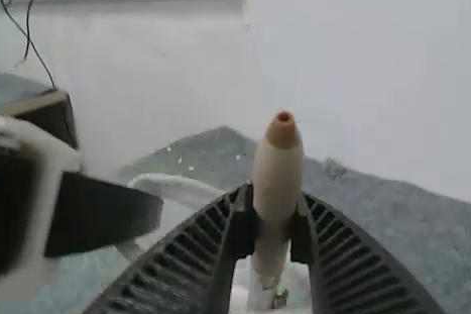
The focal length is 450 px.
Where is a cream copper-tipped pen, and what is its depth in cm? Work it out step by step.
Location: (279, 149)
Endpoints: (254, 209), (294, 211)
Apparent size = √((294 − 254)² + (211 − 209)²) = 40 px
Physical size ≈ 1.0 cm
Depth = focal length × physical size ÷ apparent size = 450 × 1.0 ÷ 40 = 11.2 cm
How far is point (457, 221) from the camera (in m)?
0.423
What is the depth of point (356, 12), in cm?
52.2
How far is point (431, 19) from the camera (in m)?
0.463
